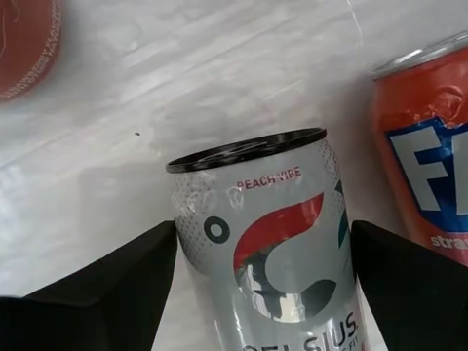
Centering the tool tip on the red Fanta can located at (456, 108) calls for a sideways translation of 2 inches right.
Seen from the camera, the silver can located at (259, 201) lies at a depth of 3 inches.
